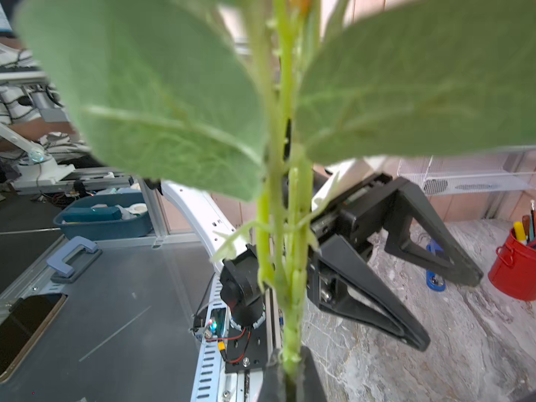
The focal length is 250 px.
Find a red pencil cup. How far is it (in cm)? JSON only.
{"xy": [523, 268], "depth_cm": 50.2}
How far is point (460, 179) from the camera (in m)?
0.64
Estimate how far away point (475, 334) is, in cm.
46.3
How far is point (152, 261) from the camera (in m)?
0.63
